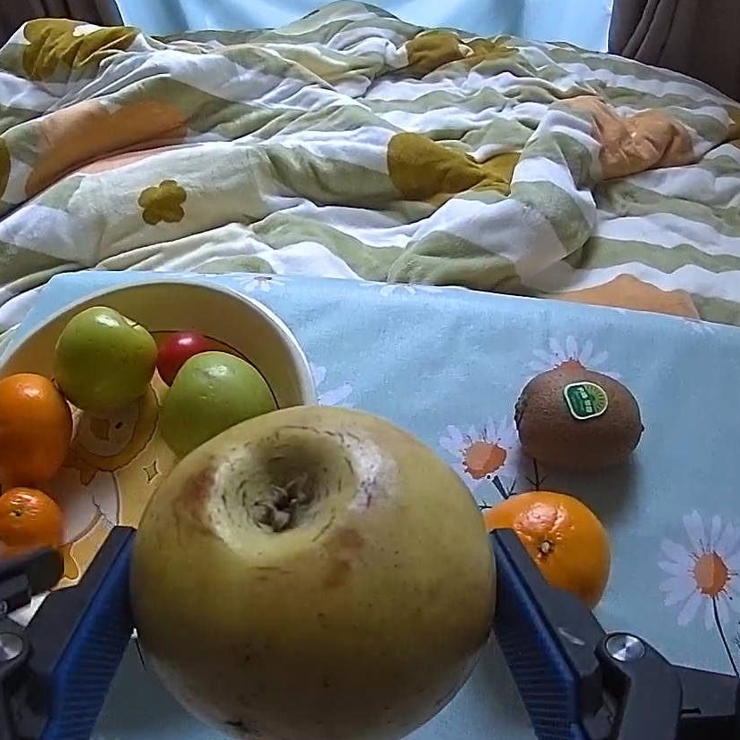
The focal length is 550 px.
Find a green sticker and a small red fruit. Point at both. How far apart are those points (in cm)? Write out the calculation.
Green sticker: at (583, 396), depth ≈ 22.6 cm
Small red fruit: at (172, 348), depth ≈ 27.8 cm
Offset across the image ≈ 19.6 cm
Depth offset = 27.8 - 22.6 = 5.2 cm
Total distance = √(offset across the image² + depth offset²) = √(19.6² + 5.2²) = 20.3 cm
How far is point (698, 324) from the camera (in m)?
0.284
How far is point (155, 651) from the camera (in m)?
0.086
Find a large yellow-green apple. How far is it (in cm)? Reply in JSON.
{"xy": [316, 577], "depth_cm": 7.6}
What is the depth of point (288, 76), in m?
0.792
